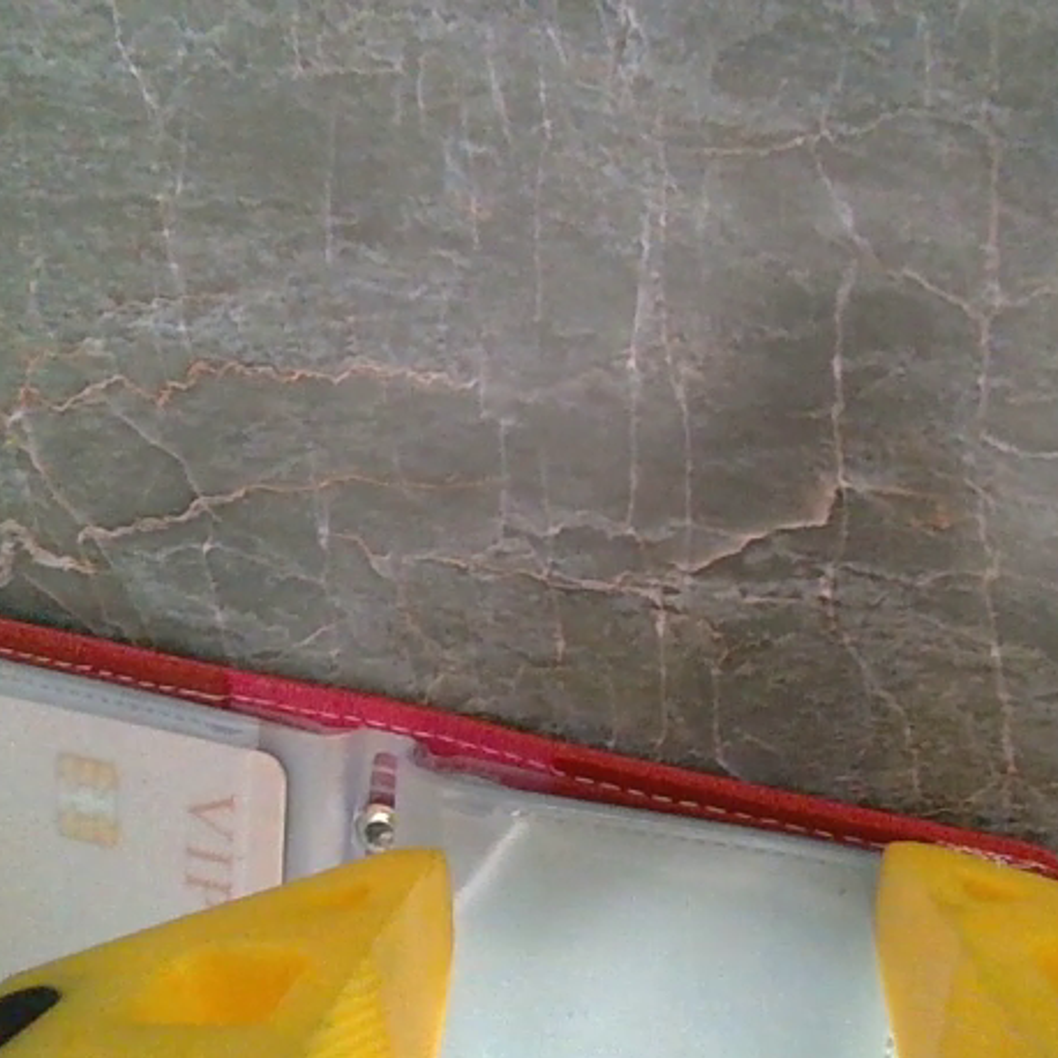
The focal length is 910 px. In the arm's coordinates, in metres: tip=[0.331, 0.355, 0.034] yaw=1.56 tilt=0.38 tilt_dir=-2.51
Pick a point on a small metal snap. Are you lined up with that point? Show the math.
Small metal snap: pixel (382, 814)
Going straight down, the gripper lands at: (682, 840)
Offset right in the image: about -0.037 m
Offset up in the image: about 0.000 m
Image right, in the arm's axes = (cos(yaw), sin(yaw)) = (cos(1.56), sin(1.56)) = (0.011, 1.000)
Image up, in the arm's axes = (-sin(yaw), cos(yaw)) = (-1.000, 0.011)
Move = offset right * image right + offset up * image up = -0.037 * (0.011, 1.000) + 0.000 * (-1.000, 0.011) = (0.000, -0.037) m
Goal = tip + move = (0.331, 0.355) + (0.000, -0.037) = (0.331, 0.318) m
Distance to move = sqrt(0.000^2 + (-0.037)^2) = 0.037 m
Lined up (within 0.02 m)? 0.037 >= 0.02, so no
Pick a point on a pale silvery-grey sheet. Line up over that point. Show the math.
Pale silvery-grey sheet: pixel (650, 982)
Going straight down, the gripper lands at: (682, 840)
Offset right in the image: about -0.003 m
Offset up in the image: about -0.017 m
Image right, in the arm's axes = (cos(yaw), sin(yaw)) = (cos(1.56), sin(1.56)) = (0.011, 1.000)
Image up, in the arm's axes = (-sin(yaw), cos(yaw)) = (-1.000, 0.011)
Move = offset right * image right + offset up * image up = -0.003 * (0.011, 1.000) + (-0.017) * (-1.000, 0.011) = (0.017, -0.003) m
Goal = tip + move = (0.331, 0.355) + (0.017, -0.003) = (0.348, 0.352) m
Distance to move = sqrt(0.017^2 + (-0.003)^2) = 0.017 m
Lined up before the move (within 0.02 m)? 0.017 < 0.02, so yes
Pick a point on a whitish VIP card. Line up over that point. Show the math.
Whitish VIP card: pixel (72, 807)
Going straight down, the gripper lands at: (682, 840)
Offset right in the image: about -0.076 m
Offset up in the image: about -0.001 m
Image right, in the arm's axes = (cos(yaw), sin(yaw)) = (cos(1.56), sin(1.56)) = (0.011, 1.000)
Image up, in the arm's axes = (-sin(yaw), cos(yaw)) = (-1.000, 0.011)
Move = offset right * image right + offset up * image up = -0.076 * (0.011, 1.000) + (-0.001) * (-1.000, 0.011) = (0.000, -0.076) m
Goal = tip + move = (0.331, 0.355) + (0.000, -0.076) = (0.331, 0.279) m
Distance to move = sqrt(0.000^2 + (-0.076)^2) = 0.076 m
Lined up before the move (within 0.02 m)? 0.076 >= 0.02, so no
